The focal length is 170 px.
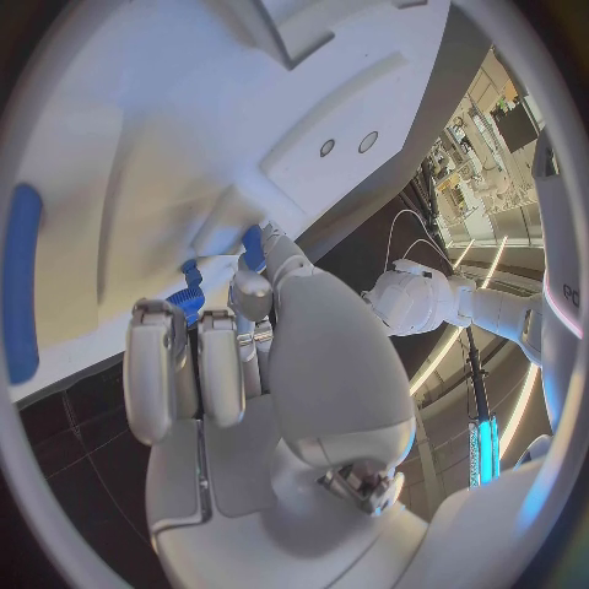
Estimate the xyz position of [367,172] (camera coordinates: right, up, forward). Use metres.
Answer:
(0.100, 0.125, 0.175)

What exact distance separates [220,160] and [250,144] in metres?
0.017

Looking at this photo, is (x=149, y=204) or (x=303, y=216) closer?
(x=149, y=204)

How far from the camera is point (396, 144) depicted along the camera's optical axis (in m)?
0.148

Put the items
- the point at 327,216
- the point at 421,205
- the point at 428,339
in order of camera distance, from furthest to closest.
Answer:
the point at 428,339 → the point at 421,205 → the point at 327,216

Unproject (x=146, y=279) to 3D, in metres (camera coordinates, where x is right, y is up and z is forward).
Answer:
(-0.105, 0.009, 0.096)

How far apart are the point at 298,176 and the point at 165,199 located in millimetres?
88

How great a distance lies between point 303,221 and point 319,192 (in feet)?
0.182

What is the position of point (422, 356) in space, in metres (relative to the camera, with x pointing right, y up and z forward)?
(1.078, -0.400, 1.040)

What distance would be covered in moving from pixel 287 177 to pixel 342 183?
0.309ft

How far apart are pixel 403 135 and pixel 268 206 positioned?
18.4cm

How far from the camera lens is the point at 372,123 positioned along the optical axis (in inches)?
3.68

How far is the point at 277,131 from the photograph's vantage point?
74 millimetres

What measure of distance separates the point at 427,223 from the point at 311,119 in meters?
0.734

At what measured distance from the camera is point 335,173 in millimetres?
136

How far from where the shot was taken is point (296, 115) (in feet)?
0.229

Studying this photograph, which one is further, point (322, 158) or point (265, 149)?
point (322, 158)

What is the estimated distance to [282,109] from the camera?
6.2cm

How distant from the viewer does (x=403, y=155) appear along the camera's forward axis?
20.5 centimetres

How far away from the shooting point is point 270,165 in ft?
0.288

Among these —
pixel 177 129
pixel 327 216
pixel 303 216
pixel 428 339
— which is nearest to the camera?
pixel 177 129

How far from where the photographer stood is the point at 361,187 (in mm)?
223

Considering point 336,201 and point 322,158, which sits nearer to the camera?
point 322,158
